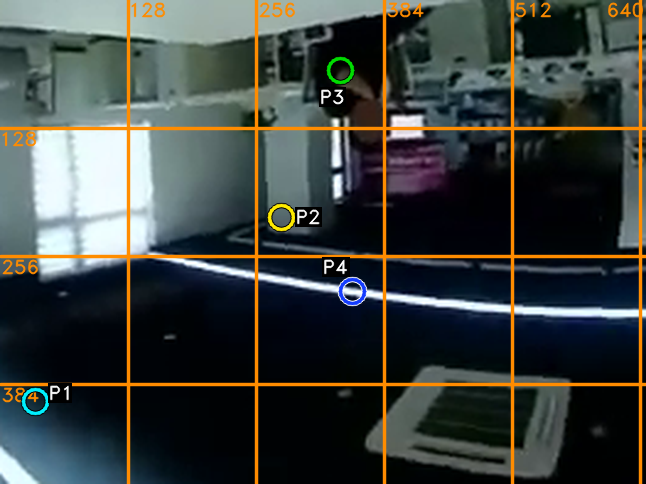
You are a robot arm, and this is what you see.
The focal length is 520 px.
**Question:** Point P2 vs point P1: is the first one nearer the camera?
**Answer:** No.

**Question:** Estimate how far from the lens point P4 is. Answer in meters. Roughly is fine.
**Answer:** 4.6 m.

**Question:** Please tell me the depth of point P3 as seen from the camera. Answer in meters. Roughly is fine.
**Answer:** 2.7 m.

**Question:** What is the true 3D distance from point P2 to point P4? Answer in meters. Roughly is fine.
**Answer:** 2.4 m.

